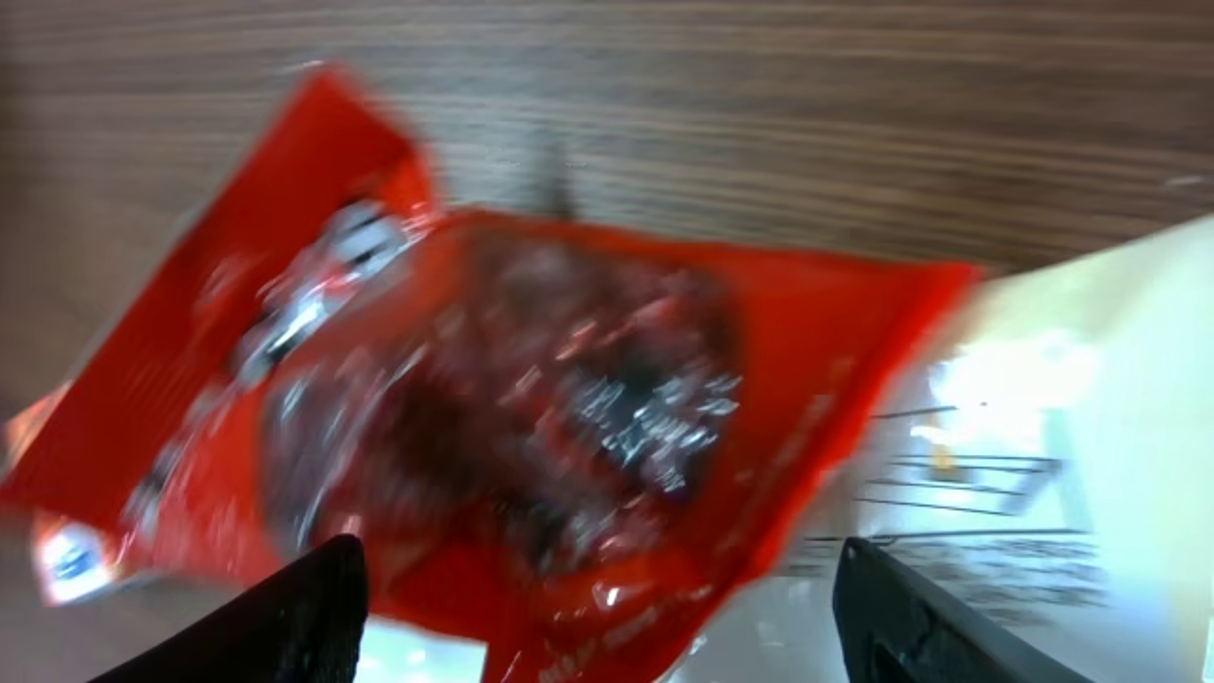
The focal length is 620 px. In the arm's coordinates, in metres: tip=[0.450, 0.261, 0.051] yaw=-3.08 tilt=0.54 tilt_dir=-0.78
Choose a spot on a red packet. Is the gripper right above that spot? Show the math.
Red packet: at (513, 380)
Spot straight below the gripper: (649, 519)
Gap right in the image ≈ -0.030 m
Gap up in the image ≈ 0.025 m
Image right, in the arm's axes = (cos(yaw), sin(yaw)) = (cos(-3.08), sin(-3.08)) = (-0.998, -0.062)
Image up, in the arm's axes = (-sin(yaw), cos(yaw)) = (0.062, -0.998)
Move = gap right * image right + gap up * image up = -0.030 * (-0.998, -0.062) + 0.025 * (0.062, -0.998) = (0.031, -0.023) m
New position = tip + move = (0.450, 0.261) + (0.031, -0.023) = (0.481, 0.238) m
Distance to move = sqrt(0.031^2 + (-0.023)^2) = 0.039 m
Lined up (within 0.02 m)? 0.039 >= 0.02, so no
